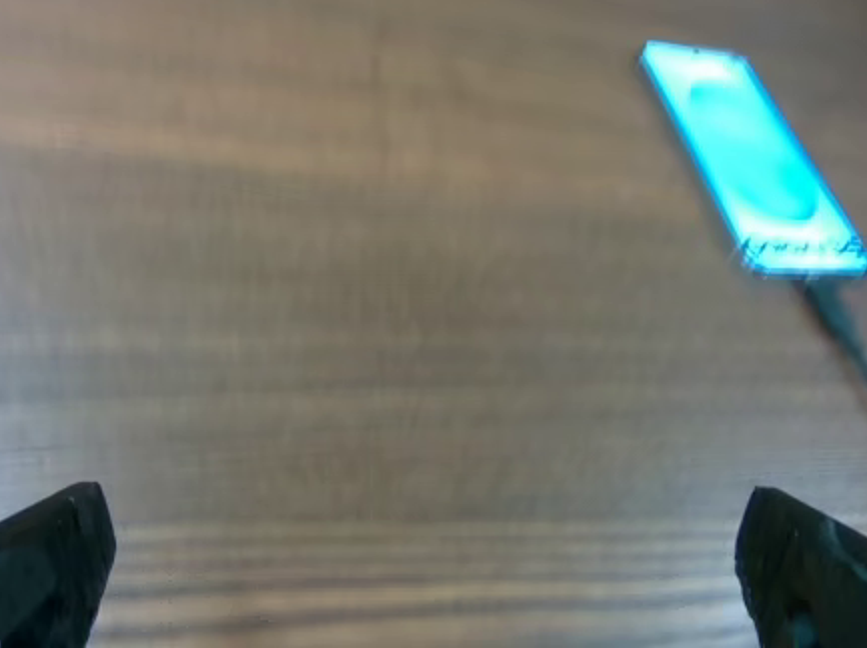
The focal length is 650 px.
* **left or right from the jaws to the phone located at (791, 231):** Right.
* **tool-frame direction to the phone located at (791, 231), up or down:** Down.
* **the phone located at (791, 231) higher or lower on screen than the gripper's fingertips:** Higher.
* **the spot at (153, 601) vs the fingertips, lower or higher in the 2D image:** Lower.
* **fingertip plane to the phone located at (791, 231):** 0.190 meters.
